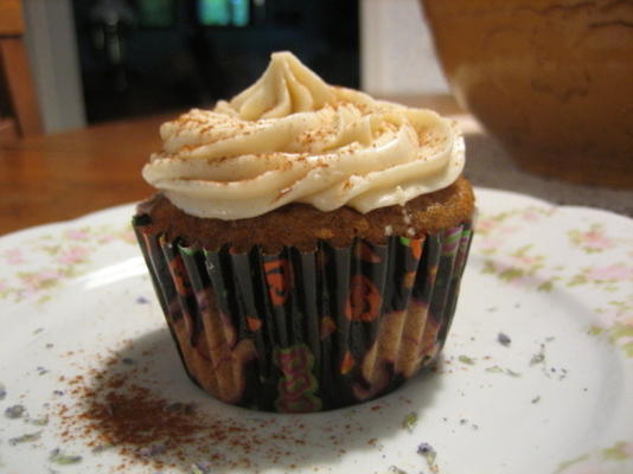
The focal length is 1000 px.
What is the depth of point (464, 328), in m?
0.228
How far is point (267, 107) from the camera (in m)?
0.220
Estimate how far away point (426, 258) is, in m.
0.201
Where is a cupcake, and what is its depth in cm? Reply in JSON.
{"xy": [307, 241], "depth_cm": 19.1}
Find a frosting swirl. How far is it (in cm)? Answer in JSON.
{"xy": [301, 149], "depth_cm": 20.0}
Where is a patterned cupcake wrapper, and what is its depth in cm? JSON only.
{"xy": [307, 315], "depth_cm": 19.7}
